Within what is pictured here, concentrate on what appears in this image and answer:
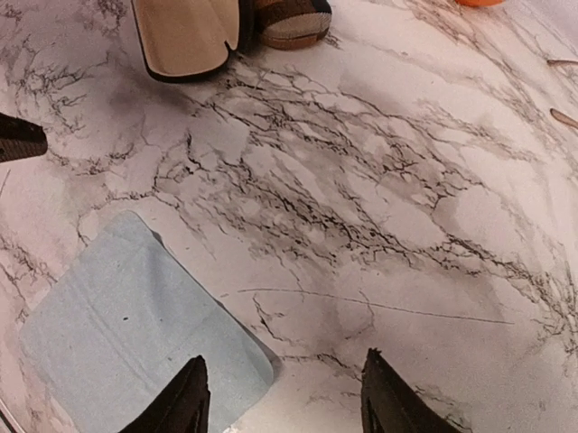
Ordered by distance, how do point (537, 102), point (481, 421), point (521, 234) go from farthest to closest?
point (537, 102)
point (521, 234)
point (481, 421)

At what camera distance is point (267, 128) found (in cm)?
19.7

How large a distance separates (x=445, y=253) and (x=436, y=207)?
0.03m

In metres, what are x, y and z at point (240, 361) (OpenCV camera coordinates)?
(-0.023, 0.081, 0.160)

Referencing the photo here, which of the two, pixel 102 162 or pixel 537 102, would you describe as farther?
pixel 537 102

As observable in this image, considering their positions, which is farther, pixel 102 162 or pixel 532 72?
pixel 532 72

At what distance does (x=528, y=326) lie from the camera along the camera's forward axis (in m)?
0.17

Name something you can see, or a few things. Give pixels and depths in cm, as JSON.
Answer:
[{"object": "light blue cloth", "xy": [135, 334], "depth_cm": 16.1}]

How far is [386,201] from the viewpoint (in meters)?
0.19

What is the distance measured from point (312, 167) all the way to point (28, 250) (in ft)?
0.68

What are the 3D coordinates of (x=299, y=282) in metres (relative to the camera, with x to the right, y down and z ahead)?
(0.010, 0.038, 0.172)

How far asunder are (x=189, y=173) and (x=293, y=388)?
0.14 meters

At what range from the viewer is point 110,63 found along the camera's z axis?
0.21m

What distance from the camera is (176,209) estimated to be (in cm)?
18.2

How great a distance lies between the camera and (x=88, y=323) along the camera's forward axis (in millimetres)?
161

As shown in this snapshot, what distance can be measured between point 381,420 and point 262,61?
0.23 metres

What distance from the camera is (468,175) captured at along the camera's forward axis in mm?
193

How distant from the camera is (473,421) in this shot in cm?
14.8
